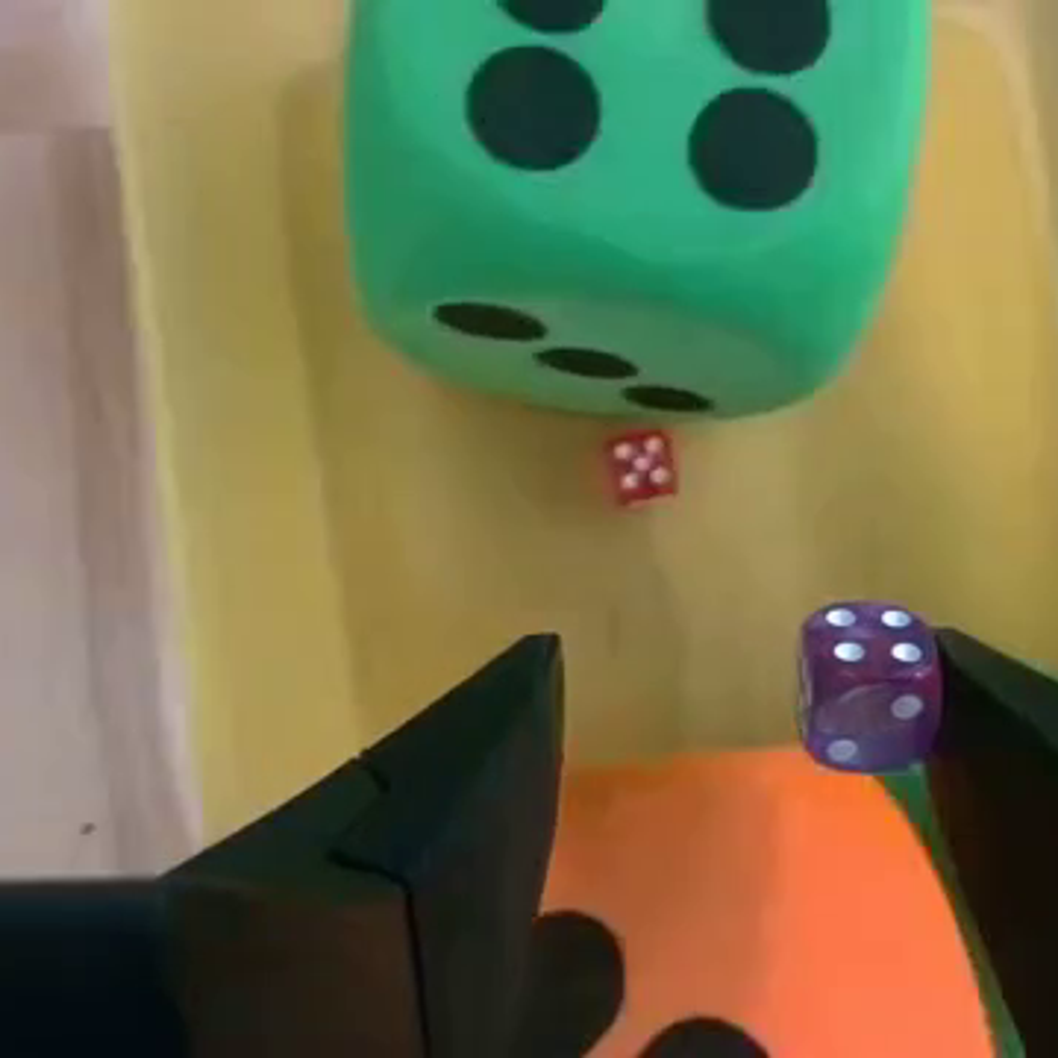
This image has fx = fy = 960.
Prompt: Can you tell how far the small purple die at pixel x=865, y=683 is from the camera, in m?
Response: 0.094 m

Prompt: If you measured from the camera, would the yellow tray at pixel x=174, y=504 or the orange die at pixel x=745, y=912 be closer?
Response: The orange die

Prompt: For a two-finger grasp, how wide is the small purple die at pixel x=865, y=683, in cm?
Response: 1.4 cm

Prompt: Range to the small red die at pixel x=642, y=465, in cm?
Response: 19.6 cm

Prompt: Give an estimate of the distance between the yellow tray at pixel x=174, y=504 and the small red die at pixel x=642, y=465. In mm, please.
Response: 93 mm

